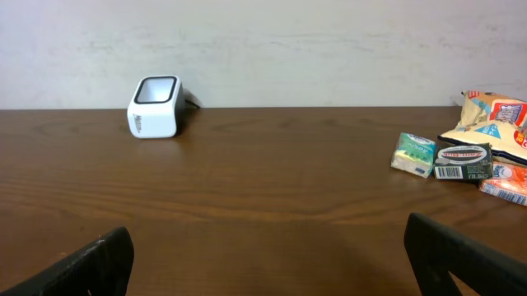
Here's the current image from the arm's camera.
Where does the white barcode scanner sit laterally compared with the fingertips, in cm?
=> 19.1 to the left
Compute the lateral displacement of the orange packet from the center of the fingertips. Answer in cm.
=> 30.5 to the right
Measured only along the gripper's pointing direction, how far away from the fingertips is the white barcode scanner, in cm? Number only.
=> 39.5
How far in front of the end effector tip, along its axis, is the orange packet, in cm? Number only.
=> 21.2
